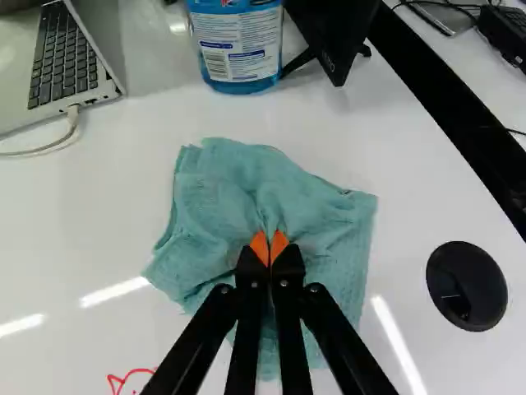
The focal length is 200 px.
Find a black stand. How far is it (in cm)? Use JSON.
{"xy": [333, 37], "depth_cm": 20.8}
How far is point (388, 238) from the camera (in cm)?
21.5
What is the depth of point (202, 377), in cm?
9.9
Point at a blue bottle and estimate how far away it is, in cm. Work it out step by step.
Pixel: (238, 53)
Edges: (199, 47), (281, 47)
Size in pixels = 281 - 199 = 82 px
Real size ~ 9.6 cm
Depth = focal length * real size / size in pixels = 200 * 9.6 / 82 = 23.4 cm
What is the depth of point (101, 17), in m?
0.249
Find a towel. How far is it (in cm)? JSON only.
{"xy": [329, 214], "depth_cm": 20.3}
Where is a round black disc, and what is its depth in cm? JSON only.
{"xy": [467, 285], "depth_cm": 19.7}
